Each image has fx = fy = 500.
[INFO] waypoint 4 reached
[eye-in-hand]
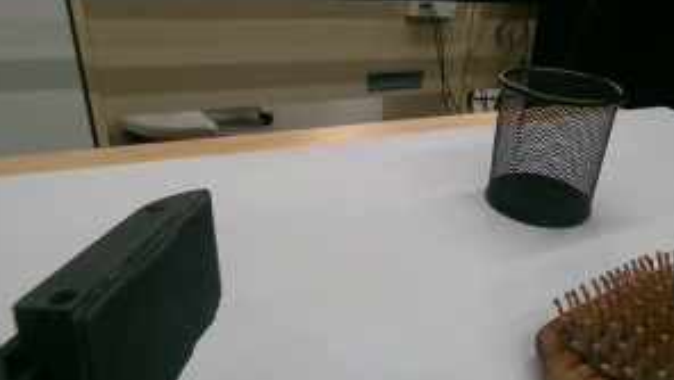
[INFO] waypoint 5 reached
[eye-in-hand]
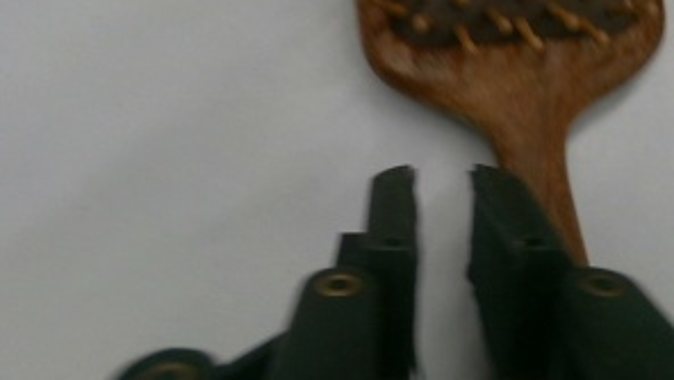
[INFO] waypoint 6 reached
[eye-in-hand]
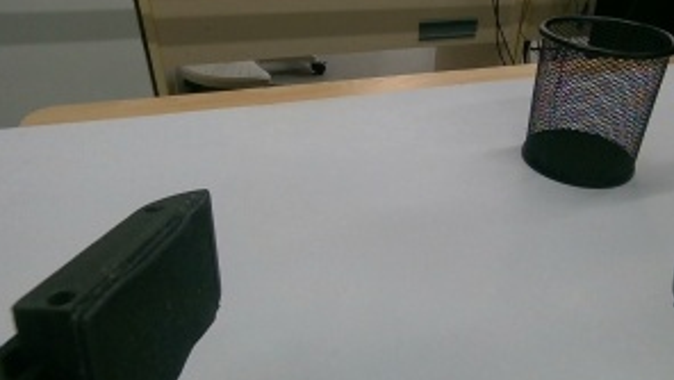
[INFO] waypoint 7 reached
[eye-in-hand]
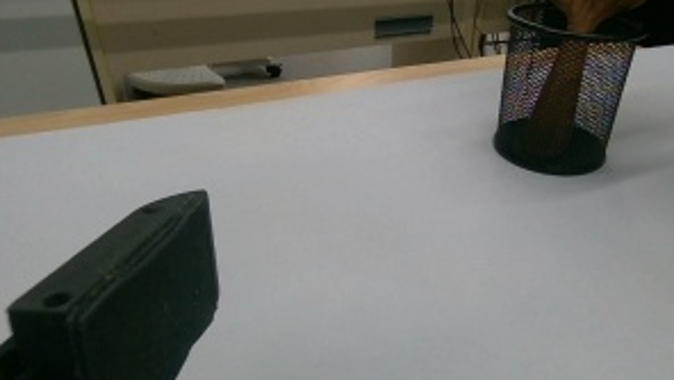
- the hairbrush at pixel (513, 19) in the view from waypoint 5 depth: 0.125 meters.
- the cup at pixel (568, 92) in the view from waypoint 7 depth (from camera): 0.299 meters.
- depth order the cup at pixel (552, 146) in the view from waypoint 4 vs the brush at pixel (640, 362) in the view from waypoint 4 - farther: The cup.
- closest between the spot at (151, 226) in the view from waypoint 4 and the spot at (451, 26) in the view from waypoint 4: The spot at (151, 226) in the view from waypoint 4.
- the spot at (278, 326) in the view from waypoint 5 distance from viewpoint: 0.130 meters.
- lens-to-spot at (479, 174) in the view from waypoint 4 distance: 0.427 meters.
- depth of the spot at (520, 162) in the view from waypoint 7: 0.338 meters.
